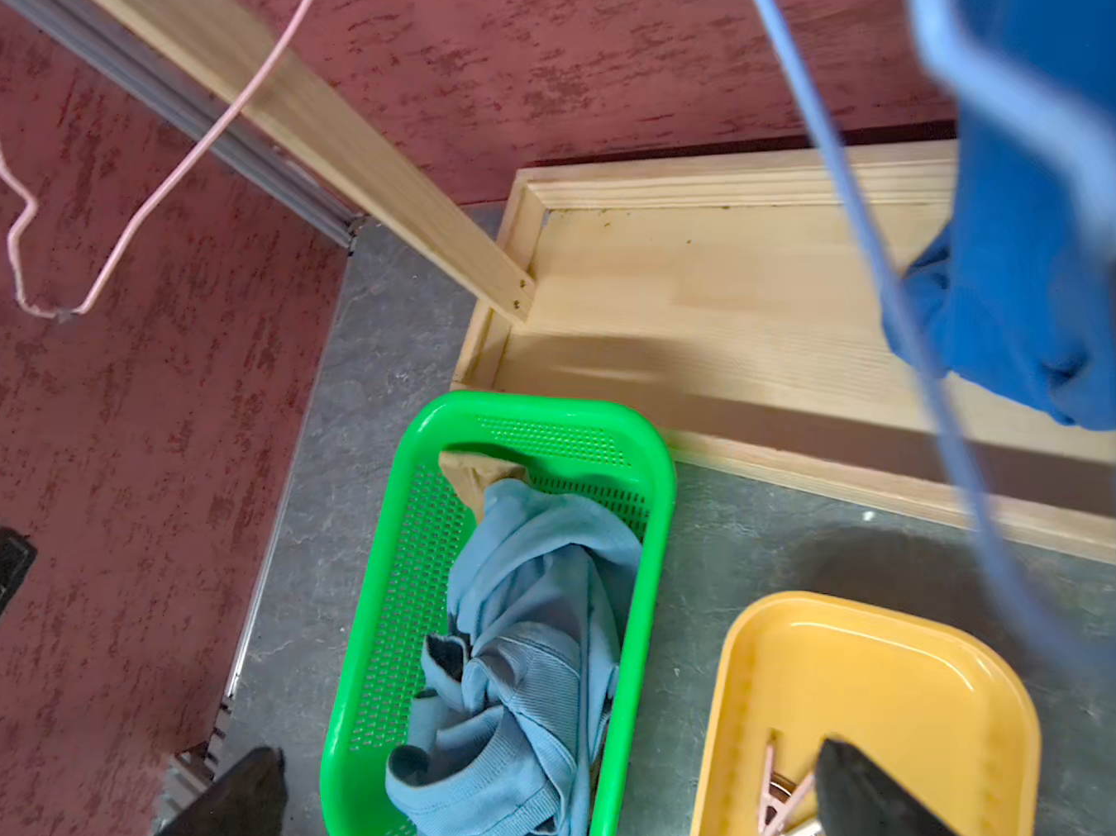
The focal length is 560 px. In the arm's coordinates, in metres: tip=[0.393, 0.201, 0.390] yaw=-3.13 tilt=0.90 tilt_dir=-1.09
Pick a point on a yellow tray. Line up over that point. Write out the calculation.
Yellow tray: pixel (880, 678)
Where the gripper would land: (797, 691)
Gap right in the picture ≈ 0.054 m
Gap up in the picture ≈ 0.009 m
Picture right, in the arm's axes = (cos(yaw), sin(yaw)) = (cos(-3.13), sin(-3.13)) = (-1.000, -0.012)
Picture up, in the arm's axes = (-sin(yaw), cos(yaw)) = (0.012, -1.000)
Move = gap right * picture right + gap up * picture up = 0.054 * (-1.000, -0.012) + 0.009 * (0.012, -1.000) = (-0.054, -0.010) m
Target = tip + move = (0.393, 0.201) + (-0.054, -0.010) = (0.339, 0.191) m
Length of the move = sqrt((-0.054)^2 + (-0.010)^2) = 0.055 m
Already lined up (within 0.02 m)? 0.055 >= 0.02, so no
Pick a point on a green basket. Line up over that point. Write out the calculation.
Green basket: pixel (589, 448)
Where the gripper would land: (797, 691)
Gap right in the picture ≈ -0.139 m
Gap up in the picture ≈ 0.182 m
Picture right, in the arm's axes = (cos(yaw), sin(yaw)) = (cos(-3.13), sin(-3.13)) = (-1.000, -0.012)
Picture up, in the arm's axes = (-sin(yaw), cos(yaw)) = (0.012, -1.000)
Move = gap right * picture right + gap up * picture up = -0.139 * (-1.000, -0.012) + 0.182 * (0.012, -1.000) = (0.141, -0.180) m
Target = tip + move = (0.393, 0.201) + (0.141, -0.180) = (0.534, 0.021) m
Length of the move = sqrt(0.141^2 + (-0.180)^2) = 0.229 m
Already lined up (within 0.02 m)? 0.229 >= 0.02, so no
